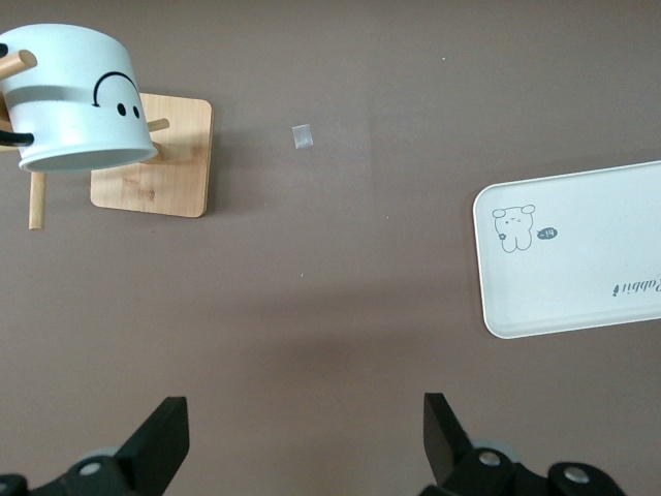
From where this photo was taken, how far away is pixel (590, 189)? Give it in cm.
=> Roughly 54.6cm
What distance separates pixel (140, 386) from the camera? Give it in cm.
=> Roughly 59.6cm
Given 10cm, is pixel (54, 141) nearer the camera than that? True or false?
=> False
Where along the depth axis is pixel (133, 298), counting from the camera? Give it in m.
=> Roughly 0.582m
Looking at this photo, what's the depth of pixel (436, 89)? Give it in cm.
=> Roughly 54.0cm
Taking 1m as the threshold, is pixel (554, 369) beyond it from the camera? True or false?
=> False
